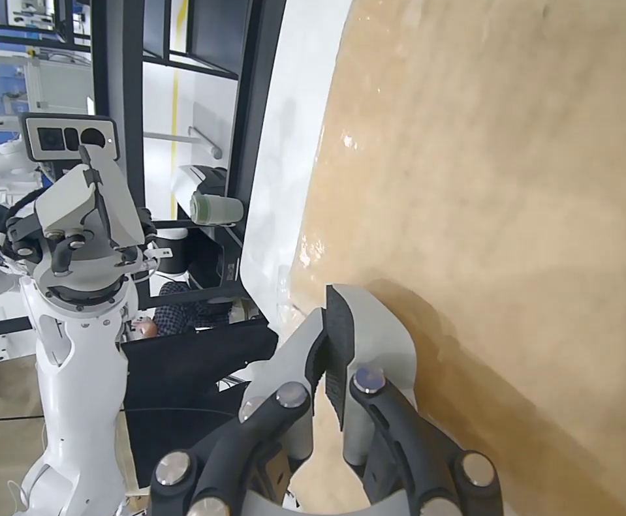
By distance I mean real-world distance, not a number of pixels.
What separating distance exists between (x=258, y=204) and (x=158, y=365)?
0.475 metres

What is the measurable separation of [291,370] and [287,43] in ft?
1.441

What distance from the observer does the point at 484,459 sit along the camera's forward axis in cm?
6.1

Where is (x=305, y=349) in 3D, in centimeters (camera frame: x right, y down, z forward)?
(-0.2, 3.0, 9.9)

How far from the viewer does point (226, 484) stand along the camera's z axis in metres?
0.059

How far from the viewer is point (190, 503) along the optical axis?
0.196ft

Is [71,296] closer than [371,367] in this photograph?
No

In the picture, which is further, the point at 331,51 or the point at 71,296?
the point at 331,51

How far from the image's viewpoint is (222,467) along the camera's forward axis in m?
0.062

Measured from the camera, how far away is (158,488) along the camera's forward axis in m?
0.063

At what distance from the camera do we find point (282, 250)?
1.545 feet

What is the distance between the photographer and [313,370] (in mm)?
92

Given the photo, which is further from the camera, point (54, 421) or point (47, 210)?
point (54, 421)

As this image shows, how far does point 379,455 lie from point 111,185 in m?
0.201

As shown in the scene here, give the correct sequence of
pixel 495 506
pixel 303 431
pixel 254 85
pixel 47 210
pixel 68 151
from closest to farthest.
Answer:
pixel 495 506
pixel 303 431
pixel 47 210
pixel 68 151
pixel 254 85

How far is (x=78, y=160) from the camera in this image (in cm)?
26.5

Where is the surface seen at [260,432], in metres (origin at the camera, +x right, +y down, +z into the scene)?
(-0.012, 0.040, 0.071)

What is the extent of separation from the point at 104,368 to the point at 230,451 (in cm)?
37.1

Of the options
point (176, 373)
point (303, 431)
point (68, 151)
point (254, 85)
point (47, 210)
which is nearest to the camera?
point (303, 431)

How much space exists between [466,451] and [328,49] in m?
0.398

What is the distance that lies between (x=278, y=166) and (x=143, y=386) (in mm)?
567

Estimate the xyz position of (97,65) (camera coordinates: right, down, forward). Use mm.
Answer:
(-414, -369, 647)

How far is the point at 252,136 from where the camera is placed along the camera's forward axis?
0.952 meters
